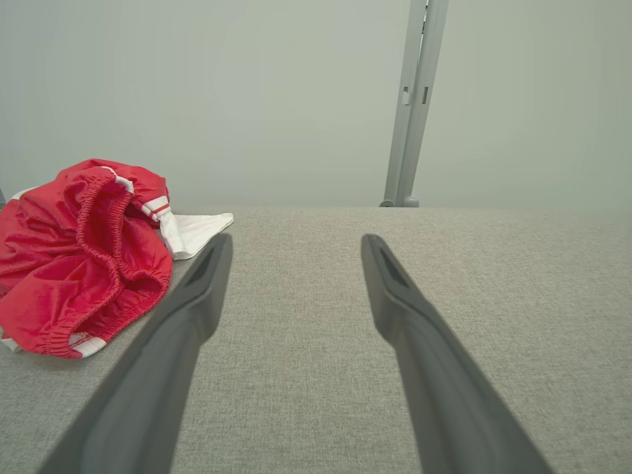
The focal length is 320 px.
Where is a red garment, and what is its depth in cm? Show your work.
Position in the image: (74, 265)
Edges: (23, 348), (136, 166)
Apparent size = sqrt((136 - 23)**2 + (348 - 166)**2) = 214 px
Real size ~ 18.8 cm
Depth = focal length * real size / apparent size = 320 * 18.8 / 214 = 28.1 cm
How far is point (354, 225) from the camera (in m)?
0.413
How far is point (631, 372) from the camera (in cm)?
21.8
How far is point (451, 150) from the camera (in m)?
0.751
